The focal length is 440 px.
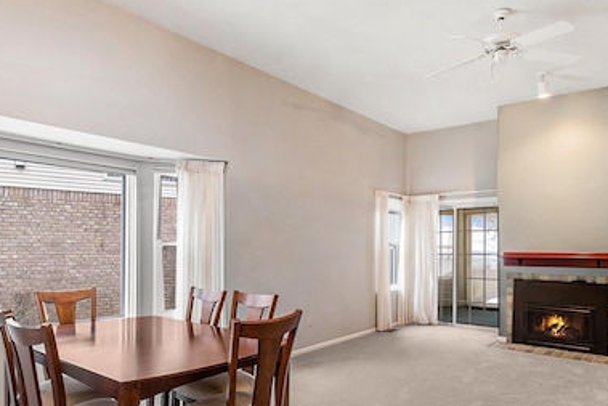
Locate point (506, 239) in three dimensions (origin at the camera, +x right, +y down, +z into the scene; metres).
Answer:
(2.71, 0.52, 5.85)

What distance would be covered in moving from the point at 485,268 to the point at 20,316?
20.4 feet

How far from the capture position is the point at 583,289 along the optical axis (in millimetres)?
5186

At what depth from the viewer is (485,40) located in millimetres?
3697

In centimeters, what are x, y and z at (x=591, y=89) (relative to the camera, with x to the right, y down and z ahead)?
(347, -135, 543)

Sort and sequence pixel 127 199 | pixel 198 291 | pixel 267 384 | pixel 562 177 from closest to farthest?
pixel 267 384 < pixel 198 291 < pixel 127 199 < pixel 562 177

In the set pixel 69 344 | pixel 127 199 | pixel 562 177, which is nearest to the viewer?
pixel 69 344

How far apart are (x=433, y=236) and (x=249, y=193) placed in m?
3.65

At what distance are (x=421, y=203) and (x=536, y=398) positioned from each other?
4.00 meters

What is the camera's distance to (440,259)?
7.27 metres

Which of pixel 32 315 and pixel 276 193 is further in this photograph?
pixel 276 193

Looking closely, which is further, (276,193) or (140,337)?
(276,193)

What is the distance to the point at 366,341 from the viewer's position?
5.88 meters

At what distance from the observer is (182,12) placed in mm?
3744

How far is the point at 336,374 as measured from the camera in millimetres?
4346

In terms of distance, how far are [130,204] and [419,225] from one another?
4.62m

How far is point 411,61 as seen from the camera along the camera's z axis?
4658 millimetres

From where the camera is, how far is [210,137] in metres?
4.39

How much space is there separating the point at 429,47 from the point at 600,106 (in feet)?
8.57

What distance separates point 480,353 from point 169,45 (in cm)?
479

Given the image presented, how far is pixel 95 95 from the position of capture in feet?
11.6

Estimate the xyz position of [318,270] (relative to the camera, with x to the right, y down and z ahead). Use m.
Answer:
(0.19, 0.88, 5.54)
